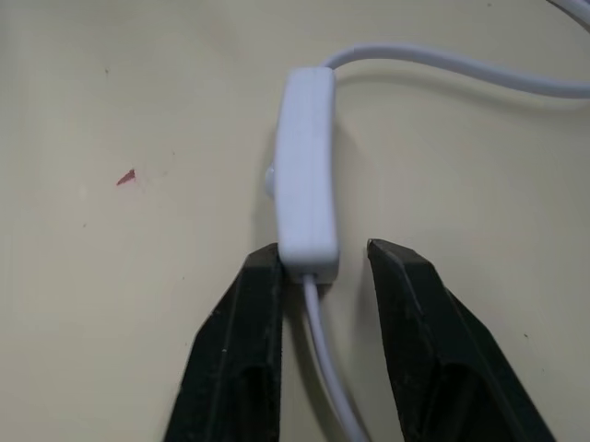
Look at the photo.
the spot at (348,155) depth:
0.12m
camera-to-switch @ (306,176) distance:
0.09m
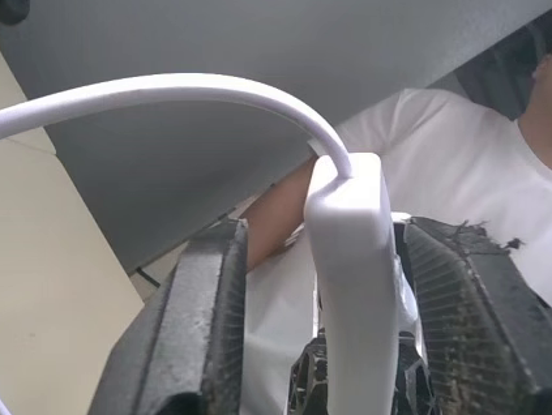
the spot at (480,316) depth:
0.07m
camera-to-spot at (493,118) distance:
0.77m
